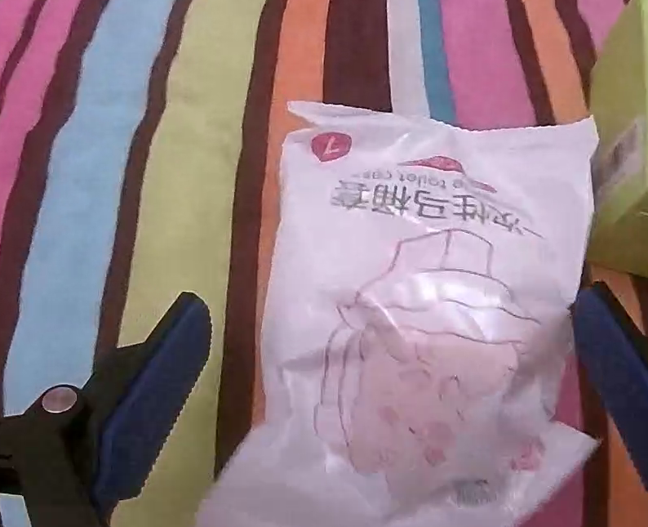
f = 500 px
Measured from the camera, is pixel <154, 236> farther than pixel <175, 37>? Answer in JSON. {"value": false}
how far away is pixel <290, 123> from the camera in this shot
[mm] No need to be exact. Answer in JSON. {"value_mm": 154}
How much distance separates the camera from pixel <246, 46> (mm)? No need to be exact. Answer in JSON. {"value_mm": 164}
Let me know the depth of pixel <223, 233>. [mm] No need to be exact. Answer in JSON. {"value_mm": 142}
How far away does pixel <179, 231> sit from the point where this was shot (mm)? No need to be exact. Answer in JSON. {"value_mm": 142}
